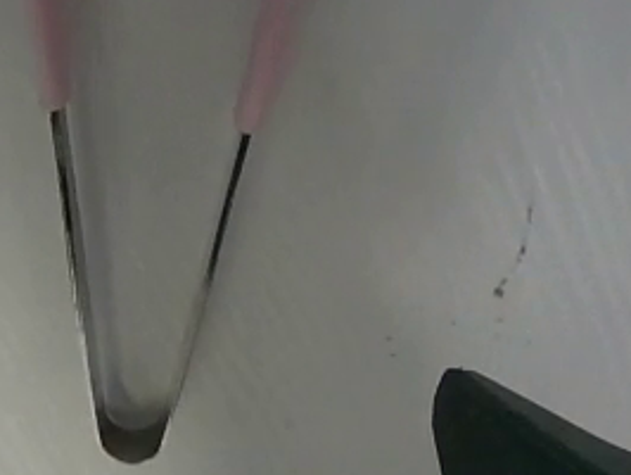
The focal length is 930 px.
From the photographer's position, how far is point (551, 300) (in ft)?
0.72

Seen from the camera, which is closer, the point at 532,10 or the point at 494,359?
the point at 532,10

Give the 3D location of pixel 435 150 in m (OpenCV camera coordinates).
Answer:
(0.025, -0.019, 0.207)

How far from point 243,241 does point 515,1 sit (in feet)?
0.25

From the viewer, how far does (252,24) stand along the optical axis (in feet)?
0.64

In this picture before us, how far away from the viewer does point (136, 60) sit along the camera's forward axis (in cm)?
19.5

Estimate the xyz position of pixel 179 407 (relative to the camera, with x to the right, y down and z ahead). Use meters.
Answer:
(-0.033, 0.041, 0.221)

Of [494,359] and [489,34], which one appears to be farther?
[494,359]

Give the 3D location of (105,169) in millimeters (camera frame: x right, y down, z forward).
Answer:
(-46, -15, 201)

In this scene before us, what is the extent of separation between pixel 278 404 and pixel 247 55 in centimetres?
8.3

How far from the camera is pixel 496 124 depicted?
0.21 meters

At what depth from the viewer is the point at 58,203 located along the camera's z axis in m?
0.20

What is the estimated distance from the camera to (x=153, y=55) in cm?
19.5

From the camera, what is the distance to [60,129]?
0.20 meters

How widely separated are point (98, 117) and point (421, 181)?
0.235 ft

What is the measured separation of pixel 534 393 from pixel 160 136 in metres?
0.11

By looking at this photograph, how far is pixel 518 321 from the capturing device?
222mm

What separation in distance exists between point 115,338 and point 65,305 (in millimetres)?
14

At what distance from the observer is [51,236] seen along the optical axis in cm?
20.5
